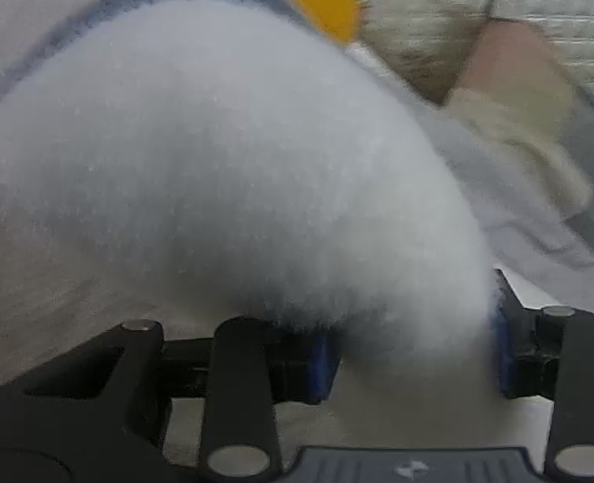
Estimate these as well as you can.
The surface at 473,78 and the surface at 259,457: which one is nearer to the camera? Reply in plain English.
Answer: Of the surface at 473,78 and the surface at 259,457, the camera is closer to the surface at 259,457.
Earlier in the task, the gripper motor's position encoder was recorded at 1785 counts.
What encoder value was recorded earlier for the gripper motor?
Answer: 1785 counts
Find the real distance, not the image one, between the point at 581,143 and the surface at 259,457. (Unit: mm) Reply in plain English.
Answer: The 3D distance between the point at 581,143 and the surface at 259,457 comes to 1169 millimetres.
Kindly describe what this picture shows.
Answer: The picture shows a black gripper with its jaws on either side of part of a soft, fluffy white object, with pale fabrics and a few coloured items in the background.
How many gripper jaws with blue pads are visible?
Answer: Two gripper jaws with blue pads are visible.
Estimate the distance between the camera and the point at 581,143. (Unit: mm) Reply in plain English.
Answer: From where the picture was taken, the point at 581,143 is about 1067 millimetres away.
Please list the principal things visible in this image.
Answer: Black gripper, fluffy white object, pale fabrics
